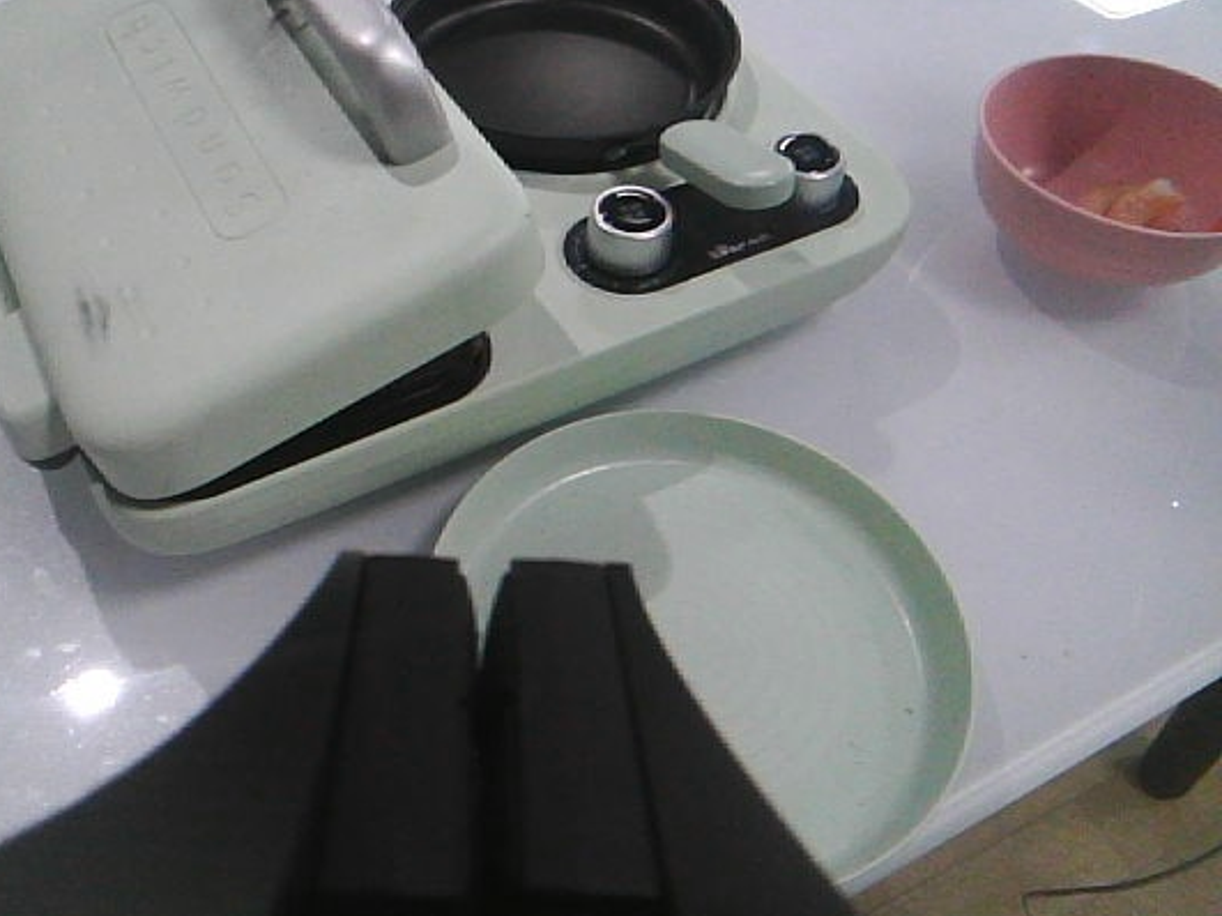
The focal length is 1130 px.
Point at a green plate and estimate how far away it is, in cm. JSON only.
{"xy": [804, 613], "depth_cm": 40.3}
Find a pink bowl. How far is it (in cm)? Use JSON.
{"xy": [1075, 125], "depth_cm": 55.9}
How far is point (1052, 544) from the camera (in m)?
0.432
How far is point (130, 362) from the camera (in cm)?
35.2
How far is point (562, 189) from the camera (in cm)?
47.8
